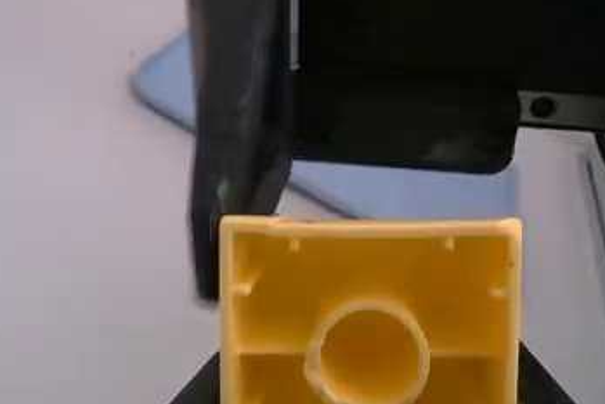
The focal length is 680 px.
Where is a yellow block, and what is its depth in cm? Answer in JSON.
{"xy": [370, 333], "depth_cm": 7.1}
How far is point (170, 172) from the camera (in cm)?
50.7
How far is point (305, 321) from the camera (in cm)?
7.2
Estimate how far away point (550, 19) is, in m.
0.148
